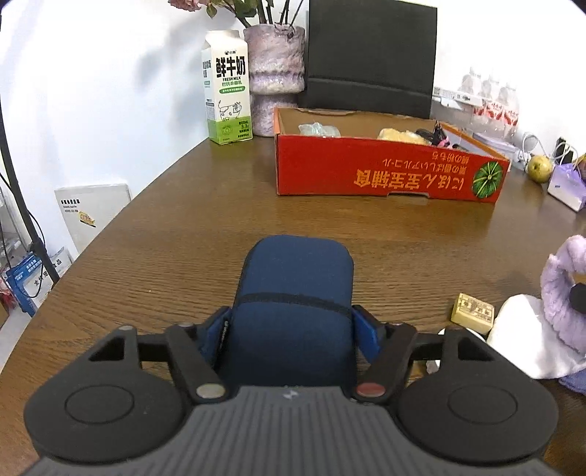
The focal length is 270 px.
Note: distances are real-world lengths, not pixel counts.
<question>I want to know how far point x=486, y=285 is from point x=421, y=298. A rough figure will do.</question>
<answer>7 centimeters</answer>
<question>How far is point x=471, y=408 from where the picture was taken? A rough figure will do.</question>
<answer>4 centimeters</answer>
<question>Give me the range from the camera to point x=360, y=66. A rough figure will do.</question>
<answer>43 centimeters</answer>
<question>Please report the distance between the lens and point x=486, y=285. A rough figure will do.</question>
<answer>19 centimeters</answer>
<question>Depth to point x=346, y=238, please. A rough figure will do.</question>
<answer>24 centimeters</answer>
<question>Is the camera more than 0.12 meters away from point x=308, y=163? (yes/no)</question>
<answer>yes</answer>
